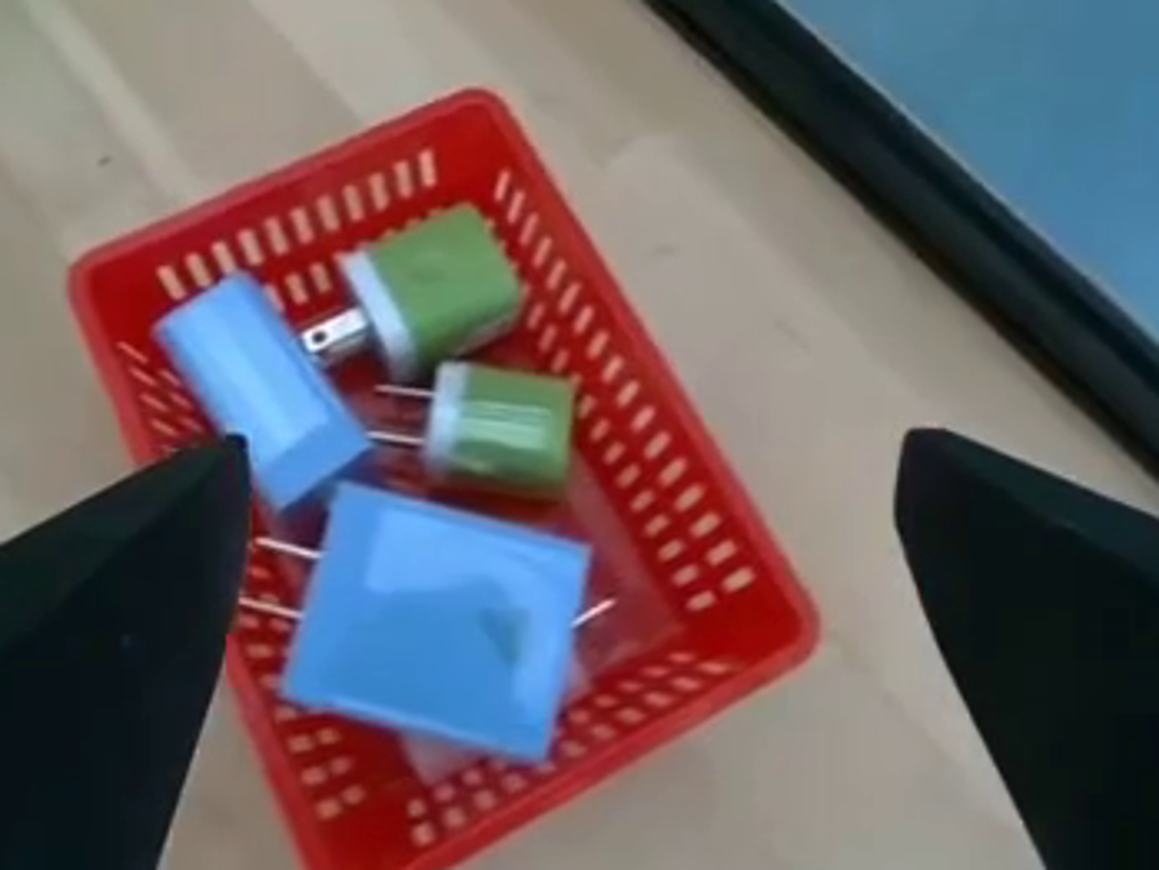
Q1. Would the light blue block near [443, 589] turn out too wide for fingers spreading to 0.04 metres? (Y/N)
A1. Y

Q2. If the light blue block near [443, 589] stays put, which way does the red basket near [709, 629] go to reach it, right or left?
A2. left

